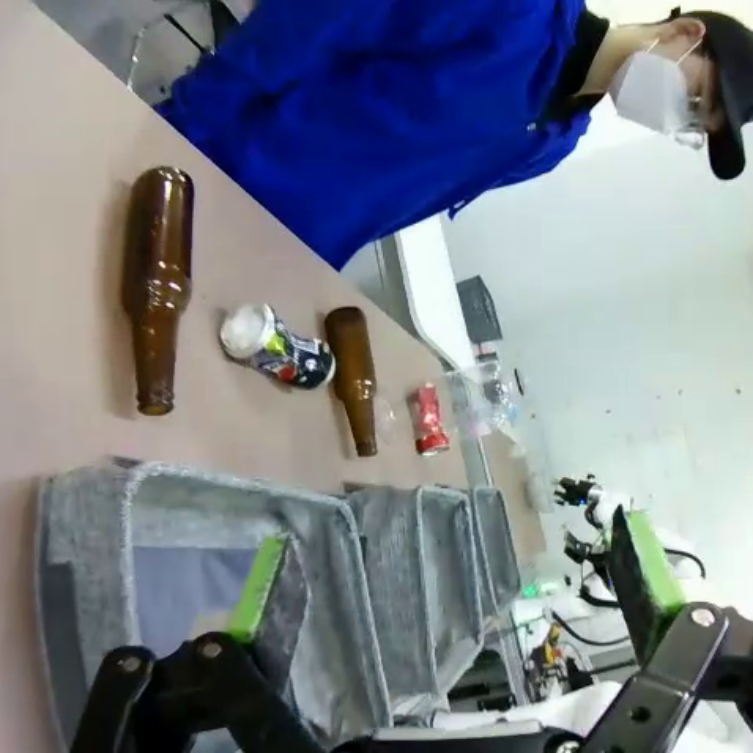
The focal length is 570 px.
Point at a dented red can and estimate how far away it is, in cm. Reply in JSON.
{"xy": [429, 419], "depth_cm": 100.6}
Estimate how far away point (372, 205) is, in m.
0.777
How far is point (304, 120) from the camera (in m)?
0.633
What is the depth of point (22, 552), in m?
0.241
